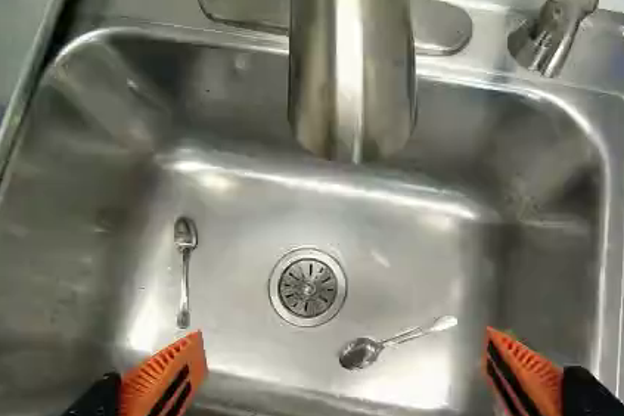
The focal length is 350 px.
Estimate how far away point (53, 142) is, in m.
0.358
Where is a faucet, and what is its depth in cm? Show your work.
Position in the image: (351, 65)
Endpoints: (291, 25), (410, 25)
Size in the image = 410 − 291 = 119 px
Actual size ≈ 4.3 cm
Distance = focal length × actual size / size in the image = 350 × 4.3 / 119 = 12.6 cm
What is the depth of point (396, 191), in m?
0.510
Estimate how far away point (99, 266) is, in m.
0.452
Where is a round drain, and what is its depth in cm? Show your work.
Position in the image: (306, 283)
Endpoints: (273, 270), (342, 305)
Size in the image = √((342 − 273)² + (305 − 270)²) = 77 px
Actual size ≈ 11.1 cm
Distance = focal length × actual size / size in the image = 350 × 11.1 / 77 = 50.5 cm
